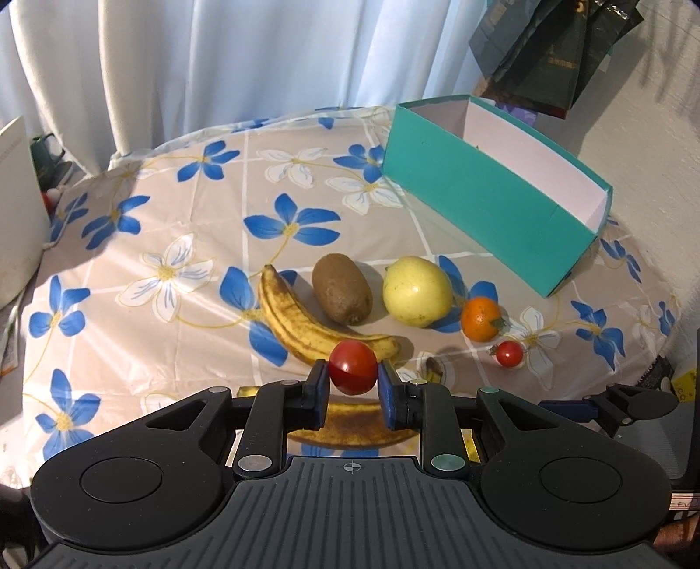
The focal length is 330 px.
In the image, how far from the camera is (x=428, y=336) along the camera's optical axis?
0.979 feet

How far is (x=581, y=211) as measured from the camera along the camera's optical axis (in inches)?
16.50

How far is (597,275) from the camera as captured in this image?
38.9 cm

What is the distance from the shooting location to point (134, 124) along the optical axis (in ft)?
1.328

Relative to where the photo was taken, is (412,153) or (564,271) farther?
(412,153)

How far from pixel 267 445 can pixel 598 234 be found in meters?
0.355

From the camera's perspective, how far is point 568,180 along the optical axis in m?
0.414

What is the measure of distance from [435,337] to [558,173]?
1.189 feet

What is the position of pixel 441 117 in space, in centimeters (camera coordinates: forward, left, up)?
(46.1, -14.5, 27.4)

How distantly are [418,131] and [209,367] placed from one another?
0.341 meters

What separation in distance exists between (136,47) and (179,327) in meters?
0.436

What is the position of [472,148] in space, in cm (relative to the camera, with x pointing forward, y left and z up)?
(31.9, -13.3, 15.4)

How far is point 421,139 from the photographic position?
361 millimetres

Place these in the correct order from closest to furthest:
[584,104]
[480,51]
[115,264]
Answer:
[115,264] < [480,51] < [584,104]

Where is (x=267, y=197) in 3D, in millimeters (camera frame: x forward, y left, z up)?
(386, 103, 113)

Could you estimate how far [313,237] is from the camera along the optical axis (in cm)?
35.5

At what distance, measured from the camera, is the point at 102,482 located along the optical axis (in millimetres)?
43

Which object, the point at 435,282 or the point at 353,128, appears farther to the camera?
the point at 353,128

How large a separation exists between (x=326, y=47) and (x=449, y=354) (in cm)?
55.7

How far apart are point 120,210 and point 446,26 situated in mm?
674

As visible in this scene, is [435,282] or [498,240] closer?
[435,282]

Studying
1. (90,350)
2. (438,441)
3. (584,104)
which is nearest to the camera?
(438,441)

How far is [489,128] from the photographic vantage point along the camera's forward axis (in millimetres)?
472
